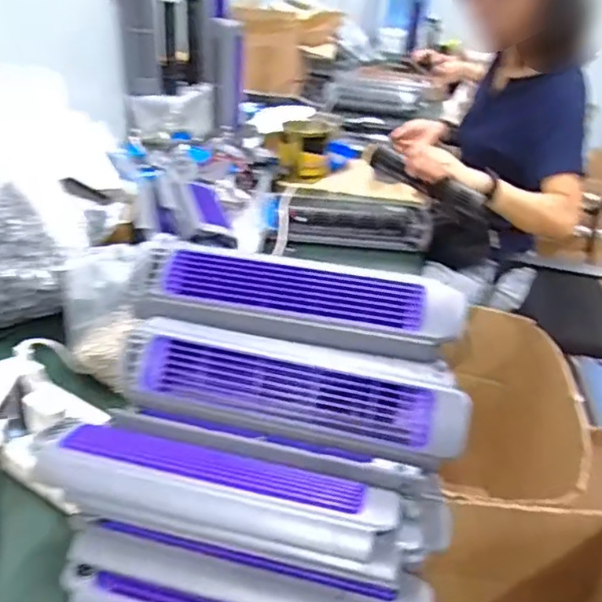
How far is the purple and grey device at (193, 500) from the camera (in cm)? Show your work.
Edges: (41, 449), (394, 530)
Real size ≈ 29.3 cm
Size in the image = sqrt((394 - 41)^2 + (530 - 449)^2) = 362 px
Focal length ≈ 610 px
Distance from the camera = focal length * real size / size in the image = 610 * 29.3 / 362 = 49.4 cm
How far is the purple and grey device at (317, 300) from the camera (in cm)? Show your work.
Edges: (131, 273), (464, 326)
Real size ≈ 33.0 cm
Size in the image = sqrt((464 - 131)^2 + (326 - 273)^2) = 337 px
Distance from the camera = focal length * real size / size in the image = 610 * 33.0 / 337 = 59.7 cm
